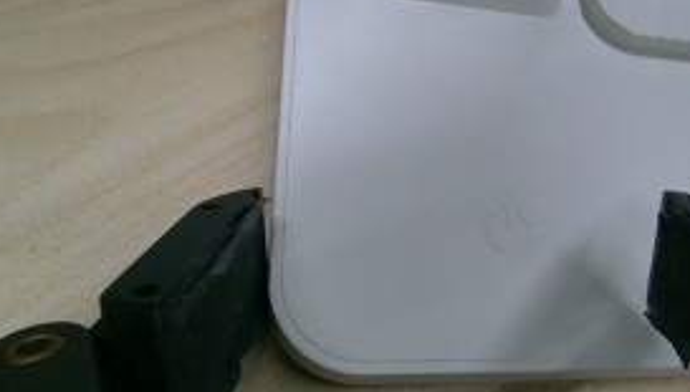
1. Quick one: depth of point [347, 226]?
9.3 cm
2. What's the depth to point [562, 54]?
12.0 cm
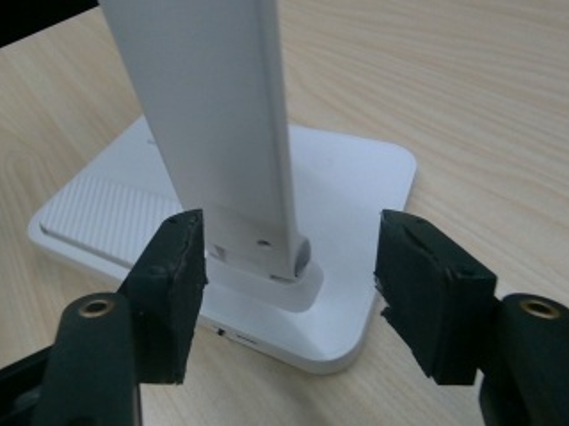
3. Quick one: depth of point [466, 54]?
27.1 cm
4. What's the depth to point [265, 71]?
9.3 cm
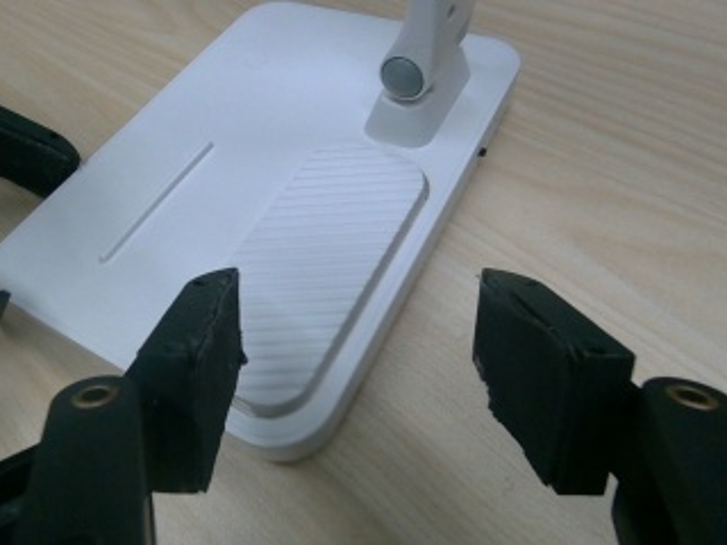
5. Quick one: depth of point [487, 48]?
18.8 cm
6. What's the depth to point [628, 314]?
14.8 cm
